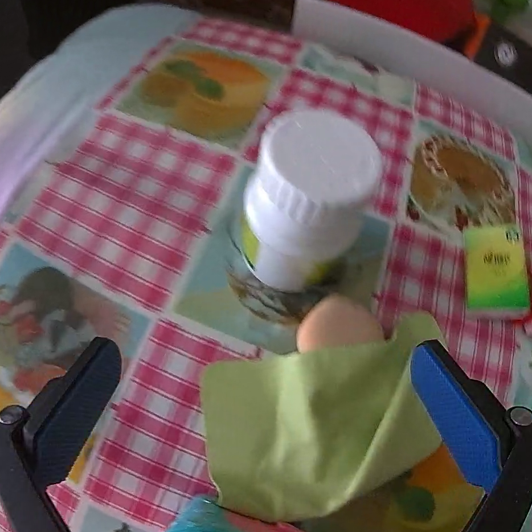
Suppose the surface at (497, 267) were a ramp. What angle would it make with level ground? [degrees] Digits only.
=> 30
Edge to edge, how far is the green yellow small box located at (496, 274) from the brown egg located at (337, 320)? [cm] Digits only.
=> 6.6
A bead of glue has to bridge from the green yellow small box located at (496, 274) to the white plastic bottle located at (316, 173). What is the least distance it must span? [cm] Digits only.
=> 10.4
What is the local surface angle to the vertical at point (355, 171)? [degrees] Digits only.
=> 88
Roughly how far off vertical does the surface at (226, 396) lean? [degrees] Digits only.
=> 87
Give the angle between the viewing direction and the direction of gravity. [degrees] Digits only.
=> 21
